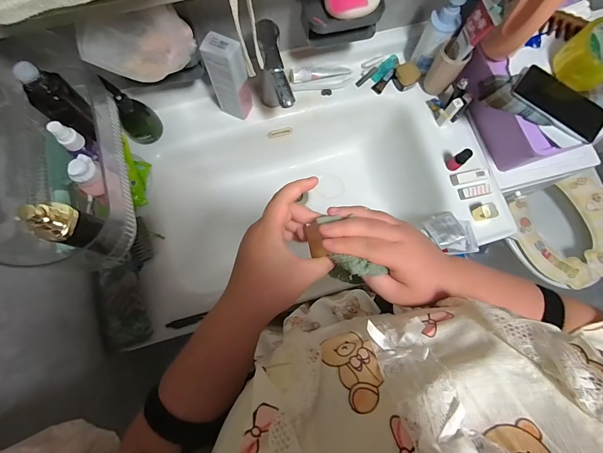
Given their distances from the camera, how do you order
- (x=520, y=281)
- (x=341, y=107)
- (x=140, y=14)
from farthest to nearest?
(x=341, y=107) > (x=140, y=14) > (x=520, y=281)

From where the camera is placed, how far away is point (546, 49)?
59.3 cm

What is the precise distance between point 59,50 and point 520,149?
2.475 ft

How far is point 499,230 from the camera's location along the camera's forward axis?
0.64 m

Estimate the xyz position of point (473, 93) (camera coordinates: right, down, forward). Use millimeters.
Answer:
(338, -261, 607)

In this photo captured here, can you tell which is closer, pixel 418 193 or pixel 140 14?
pixel 140 14

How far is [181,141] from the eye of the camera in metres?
0.72

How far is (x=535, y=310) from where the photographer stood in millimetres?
297

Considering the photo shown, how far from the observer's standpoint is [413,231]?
29.0 cm

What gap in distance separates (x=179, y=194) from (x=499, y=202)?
0.71m

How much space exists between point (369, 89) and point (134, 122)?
0.49 m

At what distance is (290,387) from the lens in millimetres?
209

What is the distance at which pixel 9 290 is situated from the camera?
369 mm

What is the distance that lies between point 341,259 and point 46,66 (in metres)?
0.47

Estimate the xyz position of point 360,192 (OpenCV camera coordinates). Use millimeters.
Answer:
(152, -89, 794)

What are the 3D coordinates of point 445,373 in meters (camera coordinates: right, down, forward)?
(0.093, 0.095, 0.201)

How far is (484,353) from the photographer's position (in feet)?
0.69

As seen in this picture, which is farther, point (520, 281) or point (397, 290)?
point (520, 281)

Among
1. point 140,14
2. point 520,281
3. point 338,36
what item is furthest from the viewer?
point 338,36

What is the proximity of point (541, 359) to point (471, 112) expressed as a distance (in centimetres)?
61.6

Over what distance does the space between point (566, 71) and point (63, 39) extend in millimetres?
826

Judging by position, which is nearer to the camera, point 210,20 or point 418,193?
point 210,20

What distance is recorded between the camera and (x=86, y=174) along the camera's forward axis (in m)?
0.36
